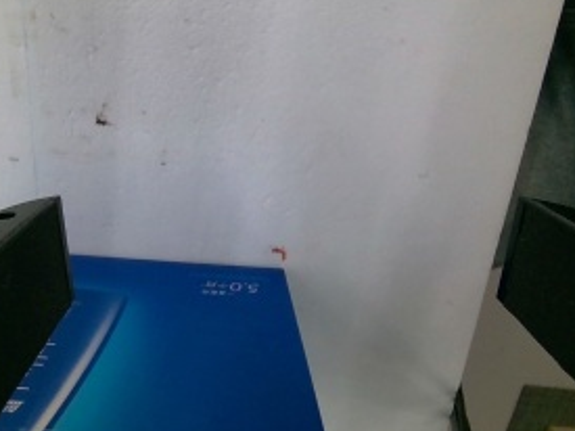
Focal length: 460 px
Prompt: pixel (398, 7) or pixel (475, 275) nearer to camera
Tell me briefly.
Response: Pixel (398, 7) is in front.

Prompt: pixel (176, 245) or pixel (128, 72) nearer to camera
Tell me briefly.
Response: Pixel (128, 72) is in front.

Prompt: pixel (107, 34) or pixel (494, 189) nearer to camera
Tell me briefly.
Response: Pixel (107, 34) is in front.

